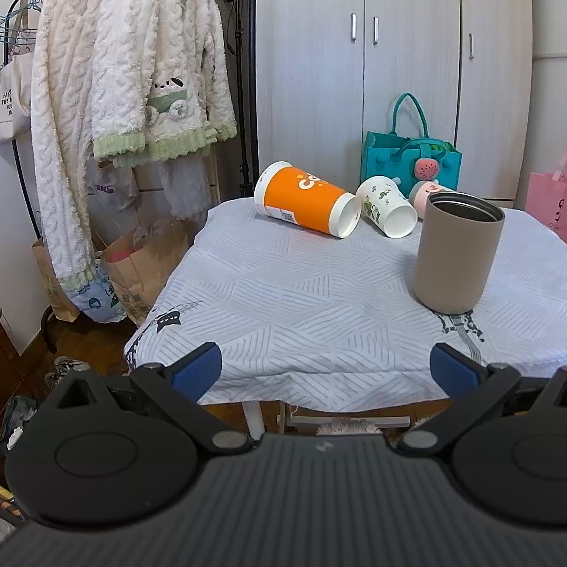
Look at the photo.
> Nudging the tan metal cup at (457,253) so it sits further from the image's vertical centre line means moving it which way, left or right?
right
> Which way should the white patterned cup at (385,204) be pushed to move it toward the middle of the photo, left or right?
left
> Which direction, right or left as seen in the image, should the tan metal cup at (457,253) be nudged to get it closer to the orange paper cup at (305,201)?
left
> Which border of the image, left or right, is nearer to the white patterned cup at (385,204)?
right
